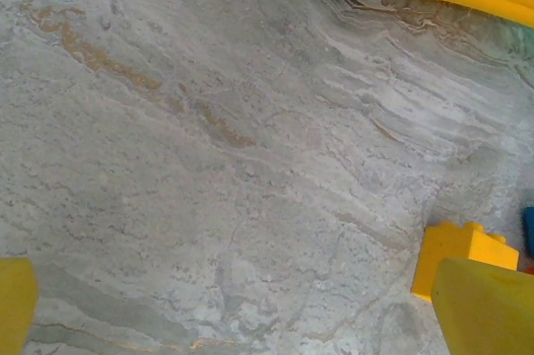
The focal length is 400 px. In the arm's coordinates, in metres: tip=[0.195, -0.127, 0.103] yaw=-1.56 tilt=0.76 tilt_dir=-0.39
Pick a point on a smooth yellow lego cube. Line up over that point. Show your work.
Smooth yellow lego cube: pixel (445, 239)
Going straight down, the gripper lands at: (163, 256)
Error right in the image ≈ 0.148 m
Error up in the image ≈ 0.006 m
Image right, in the arm's axes = (cos(yaw), sin(yaw)) = (cos(-1.56), sin(-1.56)) = (0.011, -1.000)
Image up, in the arm's axes = (-sin(yaw), cos(yaw)) = (1.000, 0.011)
Move = error right · image right + error up · image up = 0.148 · (0.011, -1.000) + 0.006 · (1.000, 0.011) = (0.008, -0.148) m
Target = tip + move = (0.195, -0.127) + (0.008, -0.148) = (0.203, -0.275) m
Length of the move = √(0.008² + (-0.148)²) = 0.148 m
Lined up before moving (within 0.02 m)? 0.148 ≥ 0.02, so no
